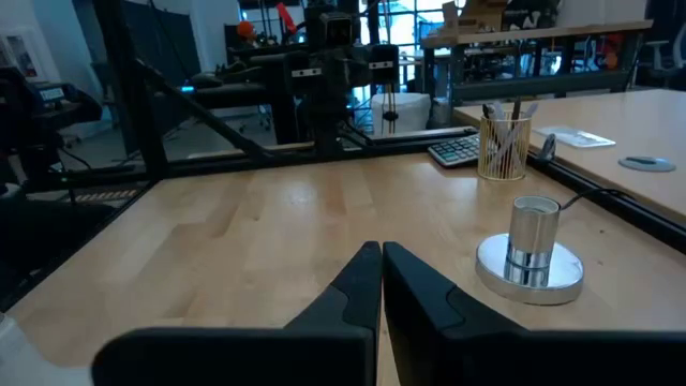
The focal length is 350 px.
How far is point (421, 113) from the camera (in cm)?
251.8
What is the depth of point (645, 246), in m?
0.381
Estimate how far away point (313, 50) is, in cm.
60.2
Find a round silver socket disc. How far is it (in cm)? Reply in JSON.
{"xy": [508, 279], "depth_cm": 33.4}
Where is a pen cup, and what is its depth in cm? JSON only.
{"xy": [504, 135], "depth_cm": 55.9}
